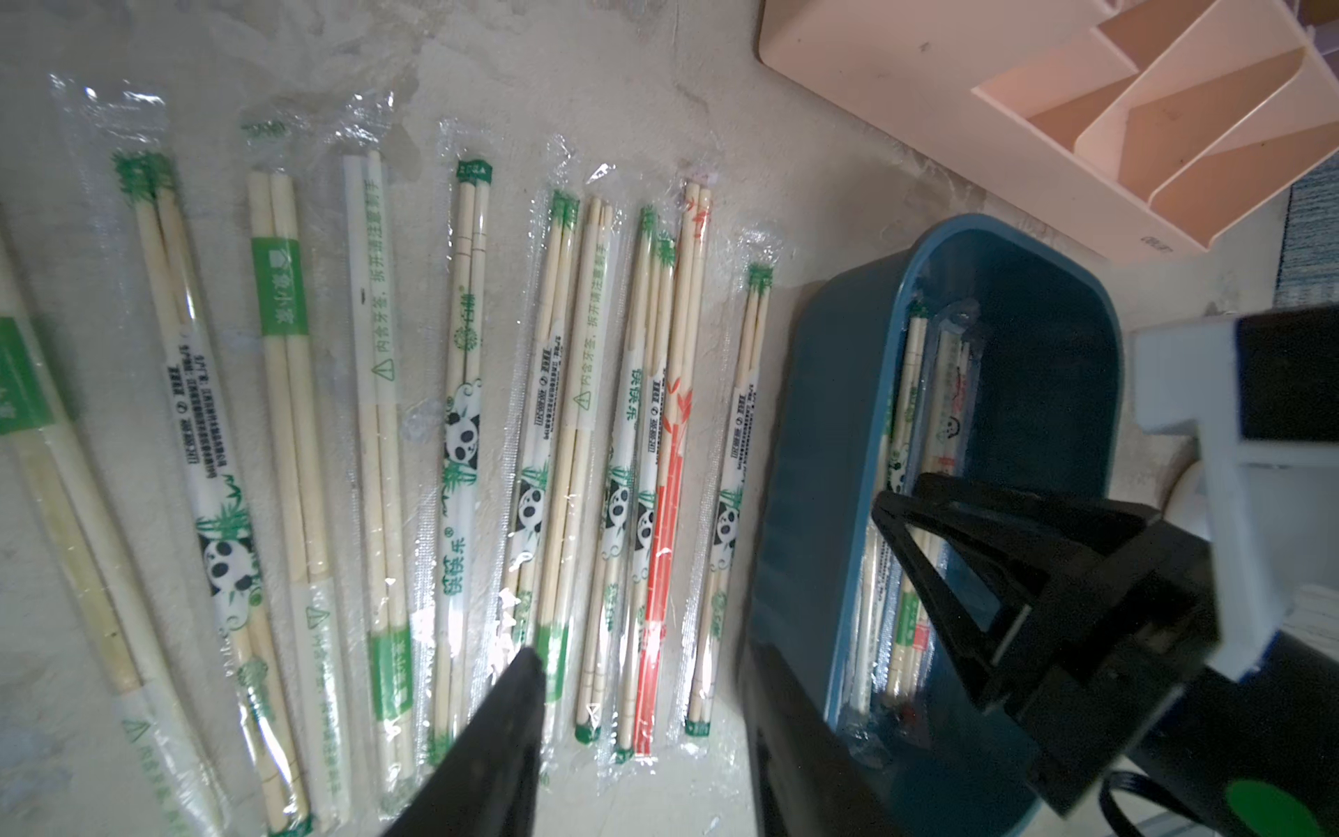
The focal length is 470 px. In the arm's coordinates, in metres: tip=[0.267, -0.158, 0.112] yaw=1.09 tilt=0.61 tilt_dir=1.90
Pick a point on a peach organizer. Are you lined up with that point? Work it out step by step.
Peach organizer: pixel (1137, 123)
Spot straight below the gripper: (547, 538)
Gap right in the picture ≈ 0.325 m
Gap up in the picture ≈ 0.191 m
Picture right, in the arm's axes = (cos(yaw), sin(yaw)) = (cos(1.09), sin(1.09)) = (0.462, 0.887)
Picture up, in the arm's axes = (-sin(yaw), cos(yaw)) = (-0.887, 0.462)
Move = gap right · picture right + gap up · picture up = 0.325 · (0.462, 0.887) + 0.191 · (-0.887, 0.462) = (-0.019, 0.377) m
Goal = tip + move = (0.267, -0.158) + (-0.019, 0.377) = (0.248, 0.219) m
Distance to move = √((-0.019)² + 0.377²) = 0.377 m
Lined up (within 0.02 m)? 0.377 ≥ 0.02, so no
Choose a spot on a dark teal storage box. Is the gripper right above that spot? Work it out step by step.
Dark teal storage box: pixel (1048, 393)
Spot straight below the gripper: (547, 538)
Gap right in the picture ≈ 0.251 m
Gap up in the picture ≈ 0.049 m
Picture right, in the arm's axes = (cos(yaw), sin(yaw)) = (cos(1.09), sin(1.09)) = (0.462, 0.887)
Picture up, in the arm's axes = (-sin(yaw), cos(yaw)) = (-0.887, 0.462)
Move = gap right · picture right + gap up · picture up = 0.251 · (0.462, 0.887) + 0.049 · (-0.887, 0.462) = (0.072, 0.245) m
Goal = tip + move = (0.267, -0.158) + (0.072, 0.245) = (0.339, 0.087) m
Distance to move = √(0.072² + 0.245²) = 0.255 m
Lined up (within 0.02 m)? 0.255 ≥ 0.02, so no
